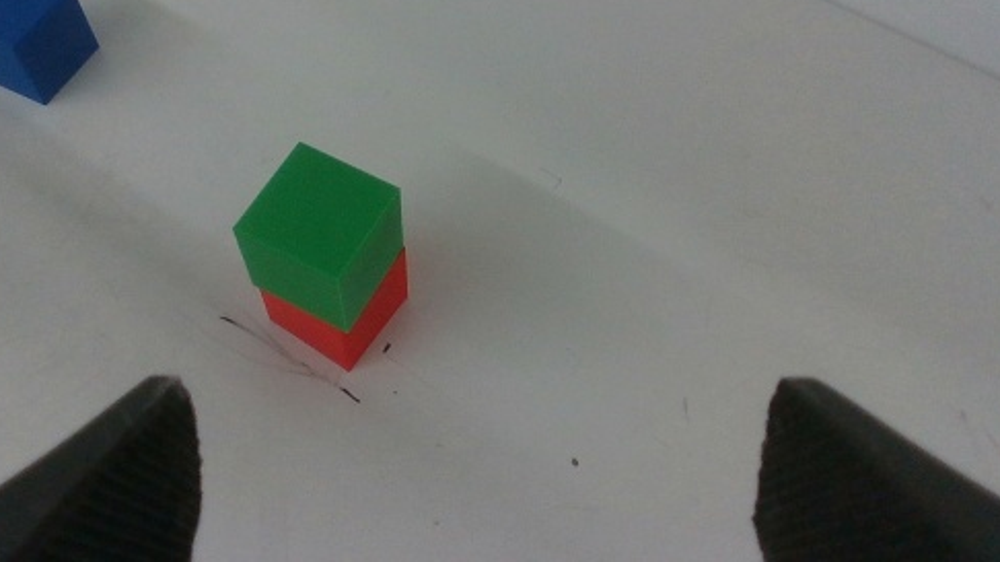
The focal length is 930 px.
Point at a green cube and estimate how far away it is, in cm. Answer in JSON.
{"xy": [319, 223], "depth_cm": 38.1}
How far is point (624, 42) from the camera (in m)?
0.575
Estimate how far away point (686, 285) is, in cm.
47.7
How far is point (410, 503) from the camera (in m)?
0.415
